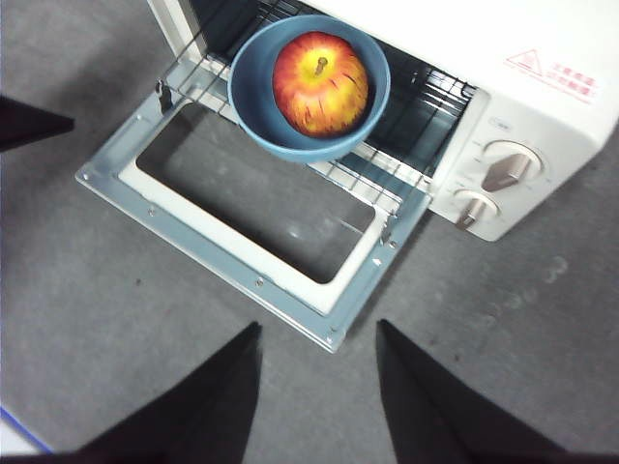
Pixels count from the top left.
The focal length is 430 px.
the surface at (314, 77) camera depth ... 0.30 meters
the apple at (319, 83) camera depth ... 0.30 meters
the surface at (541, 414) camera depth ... 0.37 meters
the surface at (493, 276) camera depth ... 0.41 meters
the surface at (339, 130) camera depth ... 0.32 meters
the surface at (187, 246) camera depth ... 0.38 meters
